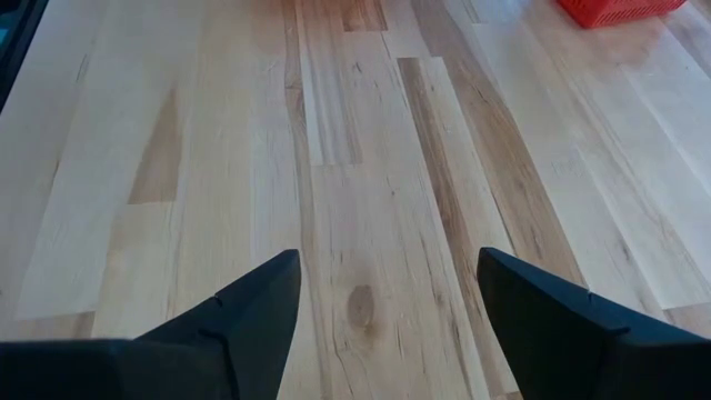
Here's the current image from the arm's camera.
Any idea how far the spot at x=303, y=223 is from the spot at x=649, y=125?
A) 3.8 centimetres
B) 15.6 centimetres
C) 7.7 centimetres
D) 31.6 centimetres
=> D)
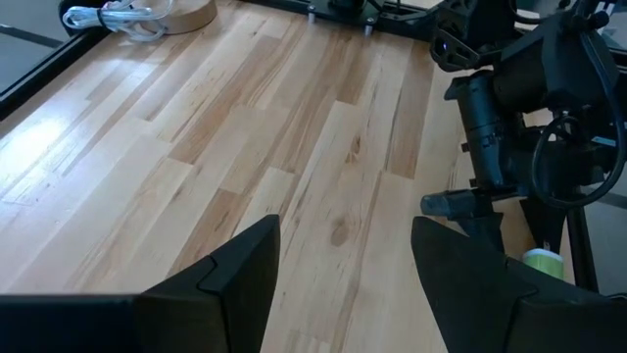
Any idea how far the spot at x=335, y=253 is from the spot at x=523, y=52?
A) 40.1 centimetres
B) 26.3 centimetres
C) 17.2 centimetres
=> B)
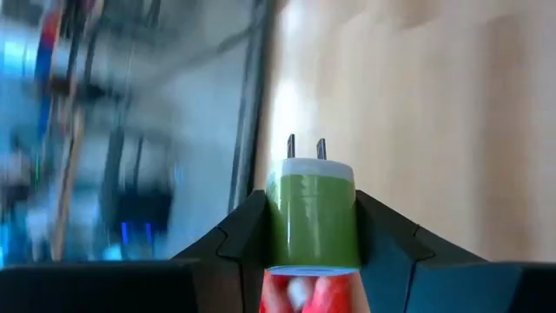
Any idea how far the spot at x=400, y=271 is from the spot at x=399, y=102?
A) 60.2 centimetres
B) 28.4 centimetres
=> B)
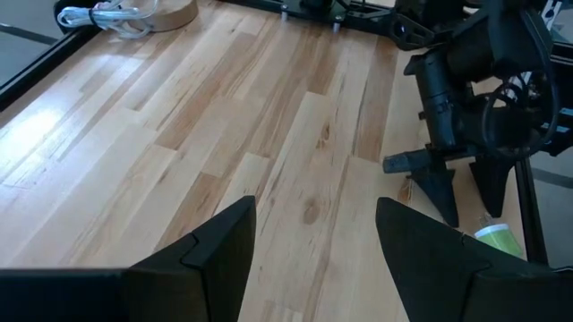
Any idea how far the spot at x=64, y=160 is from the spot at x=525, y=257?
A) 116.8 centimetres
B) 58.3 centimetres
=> B)
